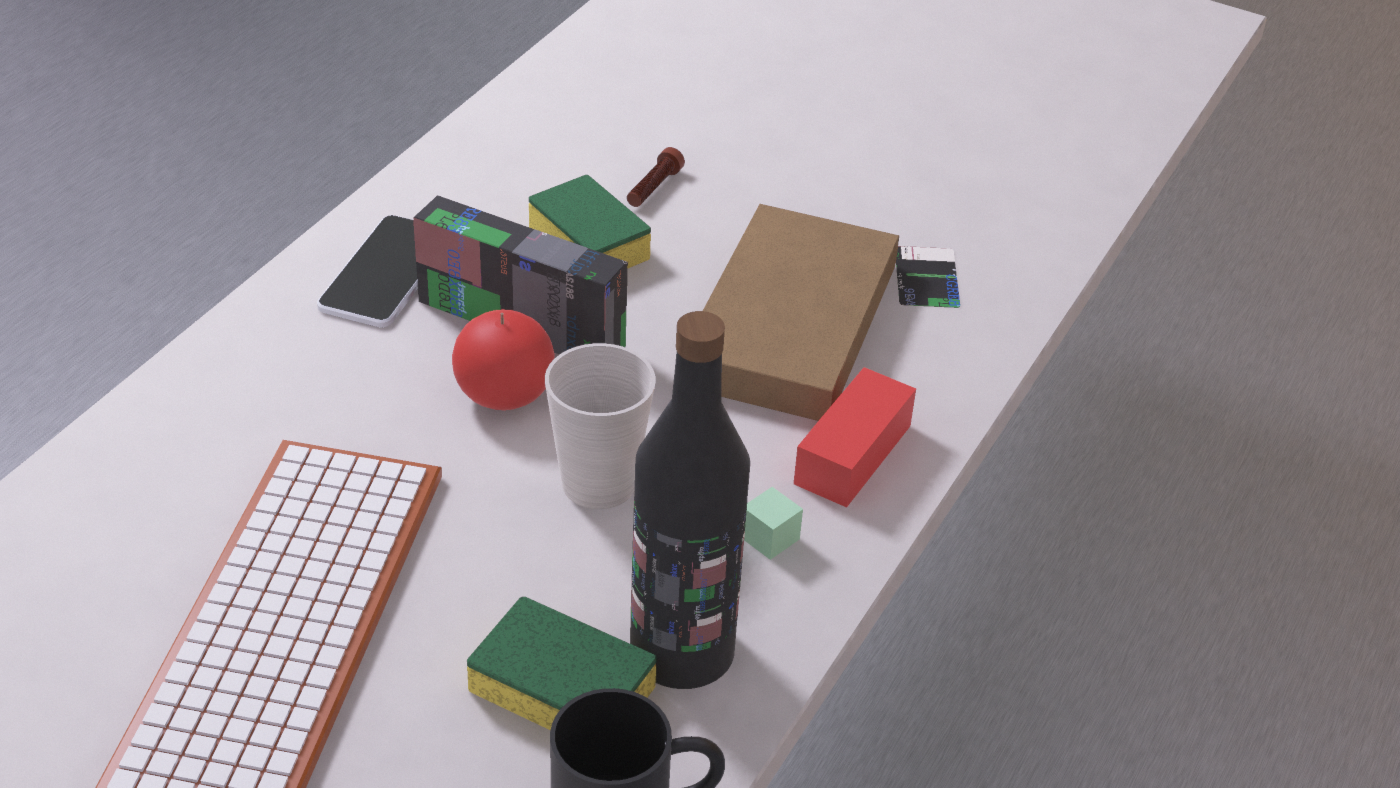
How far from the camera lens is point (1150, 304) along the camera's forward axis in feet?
9.402

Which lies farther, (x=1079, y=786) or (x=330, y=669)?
(x=1079, y=786)

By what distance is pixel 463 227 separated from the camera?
5.308 ft

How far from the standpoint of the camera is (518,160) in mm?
1855

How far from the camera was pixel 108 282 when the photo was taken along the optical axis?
110.11 inches

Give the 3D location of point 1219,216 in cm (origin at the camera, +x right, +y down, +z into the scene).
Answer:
(81.3, -27.8, 304.2)

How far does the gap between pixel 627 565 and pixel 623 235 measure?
367 mm

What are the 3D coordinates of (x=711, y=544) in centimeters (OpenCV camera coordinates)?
(0.8, 9.9, 128.2)

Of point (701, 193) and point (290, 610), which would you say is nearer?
point (290, 610)

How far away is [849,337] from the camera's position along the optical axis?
63.79 inches

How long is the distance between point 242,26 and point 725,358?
6.606 feet

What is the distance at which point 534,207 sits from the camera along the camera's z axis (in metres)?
1.750

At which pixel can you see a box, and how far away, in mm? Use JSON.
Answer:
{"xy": [798, 308], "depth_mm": 1646}

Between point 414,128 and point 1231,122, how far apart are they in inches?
53.28

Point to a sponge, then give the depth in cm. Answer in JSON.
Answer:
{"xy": [591, 220], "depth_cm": 172.7}

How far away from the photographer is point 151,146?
305.6 cm

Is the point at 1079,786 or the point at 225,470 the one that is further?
the point at 1079,786

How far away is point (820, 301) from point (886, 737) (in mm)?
758

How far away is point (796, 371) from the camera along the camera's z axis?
158.4 centimetres
